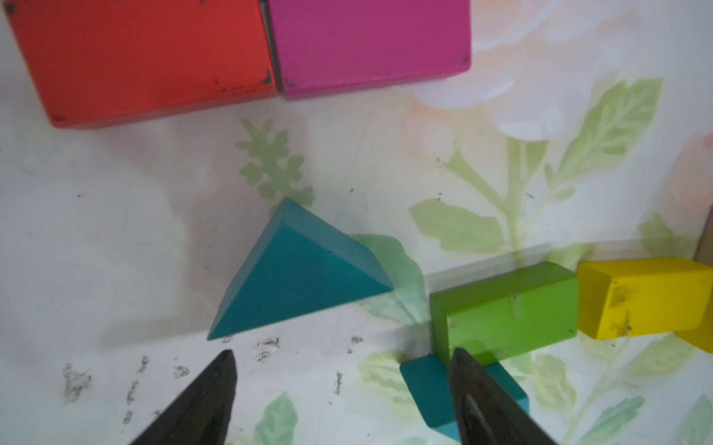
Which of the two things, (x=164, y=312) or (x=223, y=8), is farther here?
(x=164, y=312)

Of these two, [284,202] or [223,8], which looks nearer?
[223,8]

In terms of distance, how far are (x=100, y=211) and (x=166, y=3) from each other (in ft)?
0.216

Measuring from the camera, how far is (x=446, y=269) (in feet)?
0.406

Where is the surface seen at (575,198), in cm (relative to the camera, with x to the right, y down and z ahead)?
(9.7, -1.0, 12.8)

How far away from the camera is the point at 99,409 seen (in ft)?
0.354

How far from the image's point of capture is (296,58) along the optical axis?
0.258 feet

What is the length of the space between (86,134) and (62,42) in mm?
26

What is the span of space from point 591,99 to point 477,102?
52mm

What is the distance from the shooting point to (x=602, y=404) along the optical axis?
16.7 cm

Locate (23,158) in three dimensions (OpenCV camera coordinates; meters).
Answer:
(-0.105, -0.019, 0.082)

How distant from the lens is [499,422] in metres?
0.071

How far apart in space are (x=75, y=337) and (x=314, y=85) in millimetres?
120

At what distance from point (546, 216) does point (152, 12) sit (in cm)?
15.8

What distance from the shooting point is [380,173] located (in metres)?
0.106

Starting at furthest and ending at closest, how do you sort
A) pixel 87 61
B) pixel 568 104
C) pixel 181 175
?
pixel 568 104 → pixel 181 175 → pixel 87 61

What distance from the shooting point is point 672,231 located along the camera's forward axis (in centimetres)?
14.5

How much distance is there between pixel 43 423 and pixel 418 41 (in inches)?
7.37

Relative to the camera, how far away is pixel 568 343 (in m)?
0.150

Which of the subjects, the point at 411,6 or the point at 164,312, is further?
the point at 164,312

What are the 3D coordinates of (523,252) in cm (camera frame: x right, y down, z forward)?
(7.5, 1.3, 13.0)

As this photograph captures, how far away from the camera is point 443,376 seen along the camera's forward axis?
0.401 feet

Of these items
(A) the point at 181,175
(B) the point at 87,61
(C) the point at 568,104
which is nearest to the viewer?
(B) the point at 87,61
